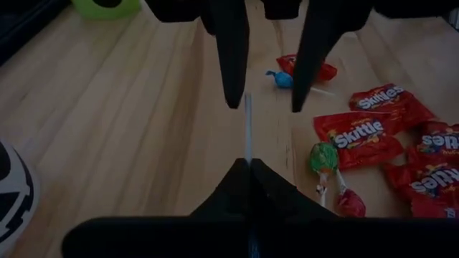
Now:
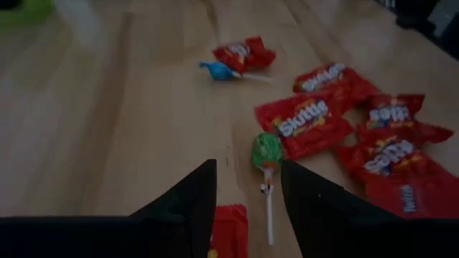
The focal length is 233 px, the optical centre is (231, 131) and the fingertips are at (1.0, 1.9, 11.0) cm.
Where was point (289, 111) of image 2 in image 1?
[345, 126]
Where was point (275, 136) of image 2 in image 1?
[332, 146]
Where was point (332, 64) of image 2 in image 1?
[390, 87]
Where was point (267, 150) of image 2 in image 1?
[326, 158]
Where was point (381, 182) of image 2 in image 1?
[426, 202]
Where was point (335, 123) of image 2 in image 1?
[387, 142]
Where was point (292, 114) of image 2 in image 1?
[349, 129]
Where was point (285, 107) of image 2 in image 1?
[342, 121]
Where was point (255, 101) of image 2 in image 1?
[314, 112]
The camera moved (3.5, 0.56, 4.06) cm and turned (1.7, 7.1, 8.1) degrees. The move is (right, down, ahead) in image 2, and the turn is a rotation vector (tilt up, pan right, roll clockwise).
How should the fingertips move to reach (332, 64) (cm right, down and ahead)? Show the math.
Match in image 1: (390, 87)
Lens distortion: small, but the parallax is too slight for a reliable depth
Estimated depth ≈ 27.5 cm
Right of the camera = (x − centre x) × depth / focal length = (332 − 231) × 27.5 / 233 = 11.9 cm
Down from the camera = (y − centre y) × depth / focal length = (64 − 131) × 27.5 / 233 = -7.9 cm
From the fingertips = (right, down, depth) − fingertips = (11.9, -7.9, 27.5) − (1.0, 1.9, 11.0) = (10.9, -9.8, 16.5) cm
Would closing now pinch that exact spot? no
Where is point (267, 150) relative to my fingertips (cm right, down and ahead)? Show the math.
Match in image 1: (326, 158)
Lens distortion: small
With the camera's turn undone = (326, 158) rotated by (-1.7, -7.1, -8.1) degrees = (297, 153)
Parallax in x = 297 − 267 = 30 px
Pixels from centre = 297 − 231 = 66 px
Depth = (focal length × move right − pixels from centre × move ahead) / parallax = (233 × 3.5 − 66 × 4.06) / 30 = (815.5 − 267.96) / 30 = 547.54 / 30 = 18.3 cm
Right of the camera = (x − centre x) × depth / focal length = (267 − 231) × 18.3 / 233 = 2.8 cm
Down from the camera = (y − centre y) × depth / focal length = (150 − 131) × 18.3 / 233 = 1.5 cm
From the fingertips = (right, down, depth) − fingertips = (2.8, 1.5, 18.3) − (1.0, 1.9, 11.0) = (1.8, -0.4, 7.3) cm
Would closing now pinch that exact spot? no
